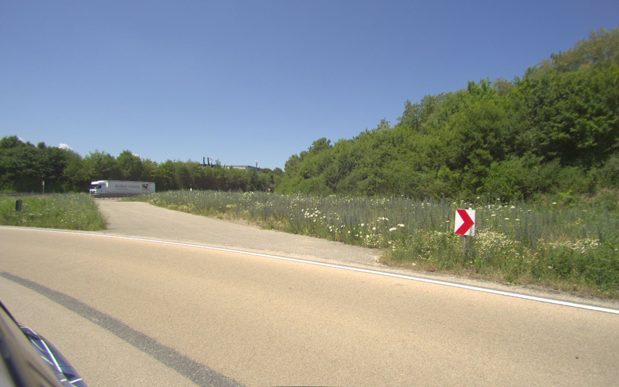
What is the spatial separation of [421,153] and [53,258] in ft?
123

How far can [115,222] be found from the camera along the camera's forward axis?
16.8 meters

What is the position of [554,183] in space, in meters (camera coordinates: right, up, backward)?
(19.45, 0.67, -25.09)

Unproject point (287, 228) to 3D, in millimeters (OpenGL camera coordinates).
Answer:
(-680, -1324, -12306)

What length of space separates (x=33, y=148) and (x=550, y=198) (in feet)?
338

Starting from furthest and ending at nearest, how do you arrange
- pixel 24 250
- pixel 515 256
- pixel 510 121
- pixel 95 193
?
pixel 95 193 → pixel 510 121 → pixel 24 250 → pixel 515 256

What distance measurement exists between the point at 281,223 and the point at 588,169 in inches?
996

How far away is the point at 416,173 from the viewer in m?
36.4

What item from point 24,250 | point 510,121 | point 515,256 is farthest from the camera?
point 510,121

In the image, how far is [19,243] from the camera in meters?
9.95

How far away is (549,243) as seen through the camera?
235 inches

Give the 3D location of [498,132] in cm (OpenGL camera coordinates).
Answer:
(1743, 519, -2885)

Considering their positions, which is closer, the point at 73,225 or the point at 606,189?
the point at 73,225

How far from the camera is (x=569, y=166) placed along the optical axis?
27.1m

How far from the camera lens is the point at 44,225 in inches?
545

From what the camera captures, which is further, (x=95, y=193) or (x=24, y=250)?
(x=95, y=193)

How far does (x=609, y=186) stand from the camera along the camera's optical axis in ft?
74.2

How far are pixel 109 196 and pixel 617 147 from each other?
294 feet

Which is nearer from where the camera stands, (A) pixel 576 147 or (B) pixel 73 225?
(B) pixel 73 225

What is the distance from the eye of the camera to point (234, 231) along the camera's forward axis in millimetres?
12873

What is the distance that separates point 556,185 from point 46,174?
3859 inches

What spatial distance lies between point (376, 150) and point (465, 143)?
1628 cm

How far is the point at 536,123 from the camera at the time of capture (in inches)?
1101
